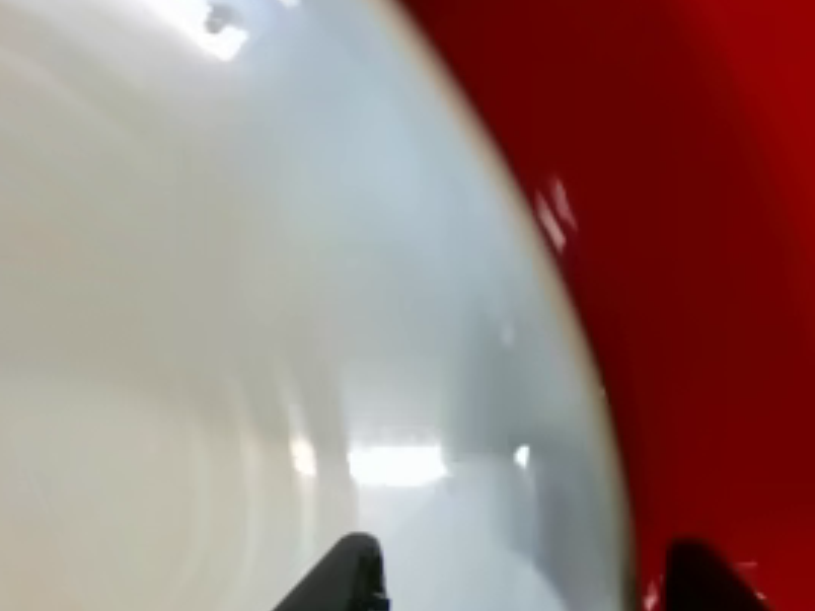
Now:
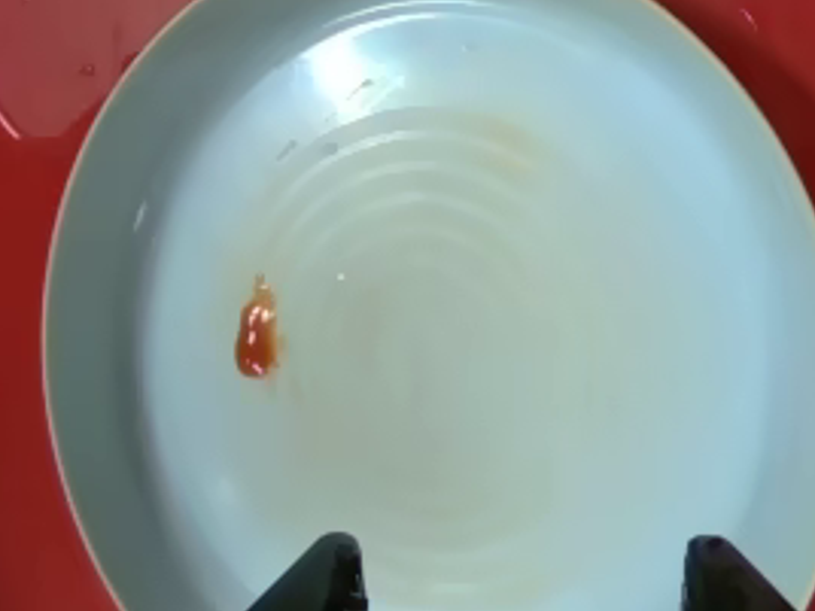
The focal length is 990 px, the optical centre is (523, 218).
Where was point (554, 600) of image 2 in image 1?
out of view
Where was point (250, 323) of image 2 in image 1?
out of view
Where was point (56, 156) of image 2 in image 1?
out of view
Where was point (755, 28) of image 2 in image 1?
out of view
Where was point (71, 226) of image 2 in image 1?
out of view
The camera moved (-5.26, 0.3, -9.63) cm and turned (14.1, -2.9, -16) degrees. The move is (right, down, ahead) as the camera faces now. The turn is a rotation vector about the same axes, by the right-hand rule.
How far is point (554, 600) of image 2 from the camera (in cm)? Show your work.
Match in image 1: out of view, so can't triangulate
Depth by eye: about 21.1 cm
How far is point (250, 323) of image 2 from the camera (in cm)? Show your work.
Match in image 1: out of view, so can't triangulate
Depth by eye: about 23.5 cm
